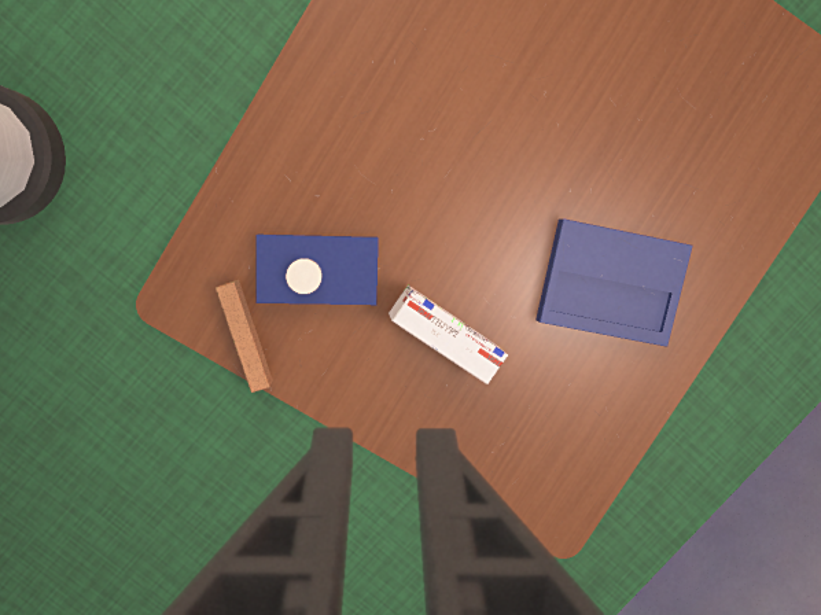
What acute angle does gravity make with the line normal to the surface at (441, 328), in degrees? 0°
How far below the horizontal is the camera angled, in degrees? 80°
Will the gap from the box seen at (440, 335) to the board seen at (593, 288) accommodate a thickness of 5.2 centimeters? nope
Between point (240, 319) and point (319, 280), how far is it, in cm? 5.8 centimeters
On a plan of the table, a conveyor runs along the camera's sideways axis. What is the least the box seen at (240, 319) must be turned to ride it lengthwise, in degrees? 73°
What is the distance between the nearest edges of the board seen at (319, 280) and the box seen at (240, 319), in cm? 0.7 centimeters
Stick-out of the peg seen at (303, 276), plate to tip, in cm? 0.7 centimeters
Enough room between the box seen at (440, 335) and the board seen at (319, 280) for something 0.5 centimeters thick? yep
